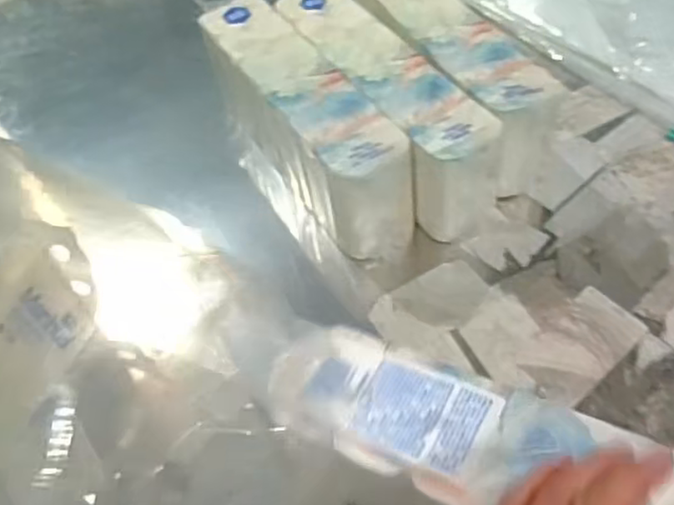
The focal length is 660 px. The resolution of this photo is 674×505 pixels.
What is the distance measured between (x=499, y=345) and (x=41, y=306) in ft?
1.448

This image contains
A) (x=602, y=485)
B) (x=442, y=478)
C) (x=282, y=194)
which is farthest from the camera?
(x=282, y=194)

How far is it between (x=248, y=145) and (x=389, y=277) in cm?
28.6

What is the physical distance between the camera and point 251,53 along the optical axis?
803 millimetres

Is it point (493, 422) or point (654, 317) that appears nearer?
point (493, 422)

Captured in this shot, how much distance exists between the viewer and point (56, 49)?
3.548 feet

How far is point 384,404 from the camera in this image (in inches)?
18.92

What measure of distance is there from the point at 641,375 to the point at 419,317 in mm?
225

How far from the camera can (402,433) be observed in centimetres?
46.1

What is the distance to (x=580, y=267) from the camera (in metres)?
0.707

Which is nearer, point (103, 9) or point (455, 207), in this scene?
point (455, 207)

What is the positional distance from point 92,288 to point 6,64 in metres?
0.528

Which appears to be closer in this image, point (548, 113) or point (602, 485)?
point (602, 485)

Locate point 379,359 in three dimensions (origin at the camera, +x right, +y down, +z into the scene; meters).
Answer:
(0.033, 0.081, 0.506)

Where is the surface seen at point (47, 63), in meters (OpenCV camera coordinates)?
(-0.442, -0.292, 1.056)

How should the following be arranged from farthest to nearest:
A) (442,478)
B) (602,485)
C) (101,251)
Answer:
(101,251) → (442,478) → (602,485)

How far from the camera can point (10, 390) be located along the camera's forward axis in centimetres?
64.3

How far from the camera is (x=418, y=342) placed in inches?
26.18

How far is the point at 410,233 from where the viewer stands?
2.512ft

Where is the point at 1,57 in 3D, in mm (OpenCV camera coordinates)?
(-515, -302, 1065)

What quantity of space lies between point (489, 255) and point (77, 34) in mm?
786

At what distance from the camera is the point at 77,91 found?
100.2 cm

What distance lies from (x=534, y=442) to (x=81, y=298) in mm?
479
